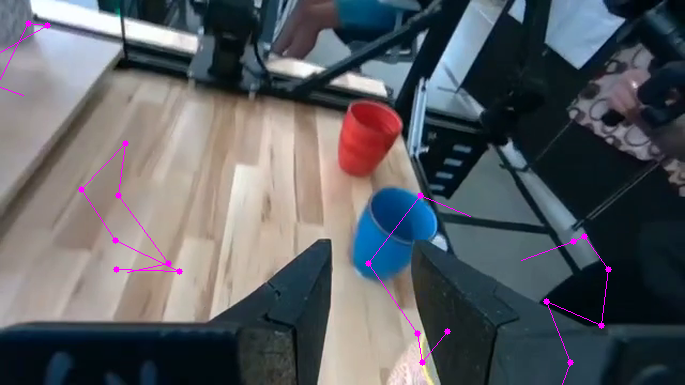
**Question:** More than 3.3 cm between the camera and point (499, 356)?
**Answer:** Yes.

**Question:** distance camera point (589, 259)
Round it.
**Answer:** 203 cm.

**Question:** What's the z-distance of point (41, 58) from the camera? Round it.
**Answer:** 49 cm.

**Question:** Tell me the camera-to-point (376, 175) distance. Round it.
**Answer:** 61 cm.

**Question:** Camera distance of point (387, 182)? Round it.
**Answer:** 61 cm.

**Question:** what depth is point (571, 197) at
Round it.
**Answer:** 227 cm.

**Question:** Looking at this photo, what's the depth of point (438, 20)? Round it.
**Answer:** 60 cm.

